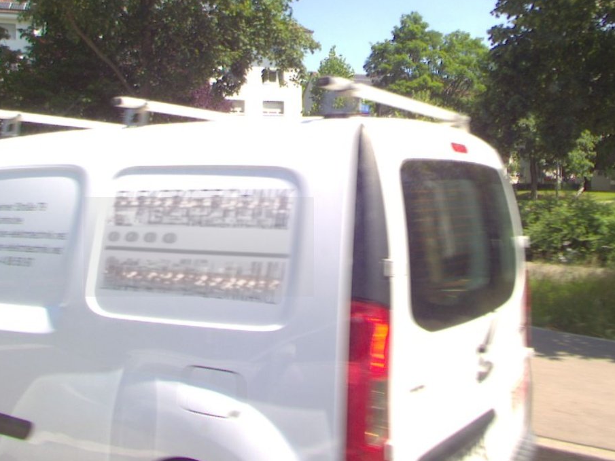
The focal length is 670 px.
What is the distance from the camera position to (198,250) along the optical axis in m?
2.23

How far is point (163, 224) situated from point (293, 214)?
1.69 feet

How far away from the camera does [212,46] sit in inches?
660

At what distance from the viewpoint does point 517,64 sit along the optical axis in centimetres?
1414

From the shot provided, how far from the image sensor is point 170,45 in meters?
16.6

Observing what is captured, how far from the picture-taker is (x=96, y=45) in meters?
16.5

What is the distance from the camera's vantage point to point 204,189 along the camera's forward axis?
2292 millimetres

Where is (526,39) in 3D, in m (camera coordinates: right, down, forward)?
(4.74, -3.97, 14.22)

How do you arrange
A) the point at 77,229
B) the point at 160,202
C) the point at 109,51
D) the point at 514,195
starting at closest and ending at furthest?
the point at 160,202 → the point at 77,229 → the point at 514,195 → the point at 109,51

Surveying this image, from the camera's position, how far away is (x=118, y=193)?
2.49m

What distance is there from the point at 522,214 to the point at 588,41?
13.1 meters

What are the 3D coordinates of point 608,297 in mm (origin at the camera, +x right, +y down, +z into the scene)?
(2892, 611, 6480)

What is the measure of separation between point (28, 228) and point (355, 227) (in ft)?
4.86

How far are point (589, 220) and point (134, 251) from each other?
9.53 metres

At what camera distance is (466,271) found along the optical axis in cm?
333

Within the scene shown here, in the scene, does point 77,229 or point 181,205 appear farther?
point 77,229

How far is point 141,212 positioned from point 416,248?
1.01 m

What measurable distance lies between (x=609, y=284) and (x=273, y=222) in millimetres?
5505

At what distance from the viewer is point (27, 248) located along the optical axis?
2664 mm

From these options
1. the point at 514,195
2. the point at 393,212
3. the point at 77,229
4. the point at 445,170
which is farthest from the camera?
the point at 514,195

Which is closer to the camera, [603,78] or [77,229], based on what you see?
[77,229]

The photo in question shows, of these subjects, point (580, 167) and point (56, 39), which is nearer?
point (56, 39)

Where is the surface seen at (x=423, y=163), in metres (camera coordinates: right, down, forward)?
(0.38, -0.21, 2.16)
